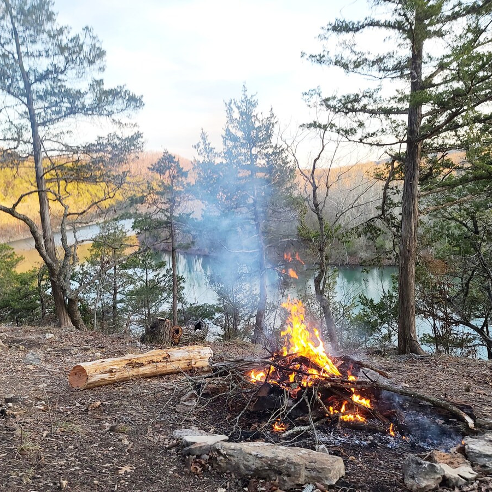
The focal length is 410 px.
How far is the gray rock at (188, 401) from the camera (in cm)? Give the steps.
Opposite edges: (194, 390), (177, 412)
Physical size: about 29.5 cm
Size in pixels = sqrt((194 - 177)^2 + (412 - 390)^2) = 28 px
Depth = focal length * physical size / size in pixels = 410 * 29.5 / 28 = 432.0 cm
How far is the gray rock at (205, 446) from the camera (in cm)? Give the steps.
Opposite edges: (181, 440), (228, 439)
Physical size: about 38.6 cm
Size in pixels = sqrt((228 - 181)^2 + (440 - 439)^2) = 47 px
Depth = focal length * physical size / size in pixels = 410 * 38.6 / 47 = 336.7 cm
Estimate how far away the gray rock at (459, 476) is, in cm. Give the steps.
Opposite edges: (442, 469), (477, 474)
Physical size: about 25.3 cm
Size in pixels = sqrt((477 - 442)^2 + (474 - 469)^2) = 35 px
Depth = focal length * physical size / size in pixels = 410 * 25.3 / 35 = 296.4 cm
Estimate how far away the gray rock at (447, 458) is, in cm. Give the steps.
Opposite edges: (423, 458), (470, 464)
Physical size: about 36.3 cm
Size in pixels = sqrt((470 - 423)^2 + (464 - 458)^2) = 47 px
Depth = focal length * physical size / size in pixels = 410 * 36.3 / 47 = 316.7 cm
